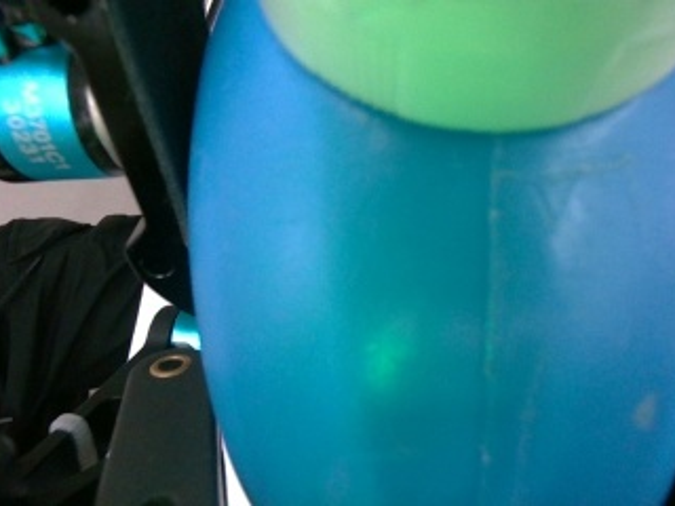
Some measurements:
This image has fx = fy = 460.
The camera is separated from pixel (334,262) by 4 cm.
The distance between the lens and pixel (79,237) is 42 cm.
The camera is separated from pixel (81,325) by 40 cm.
